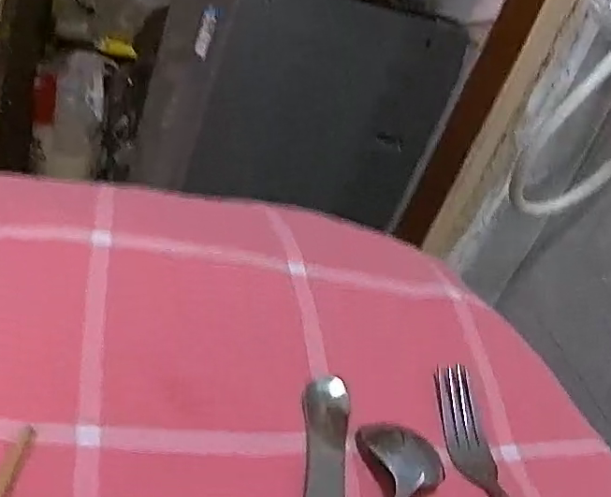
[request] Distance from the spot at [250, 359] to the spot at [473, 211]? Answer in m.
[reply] 0.675 m.
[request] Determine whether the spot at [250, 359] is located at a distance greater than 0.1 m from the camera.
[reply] Yes.
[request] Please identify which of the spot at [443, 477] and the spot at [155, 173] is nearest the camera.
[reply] The spot at [443, 477].
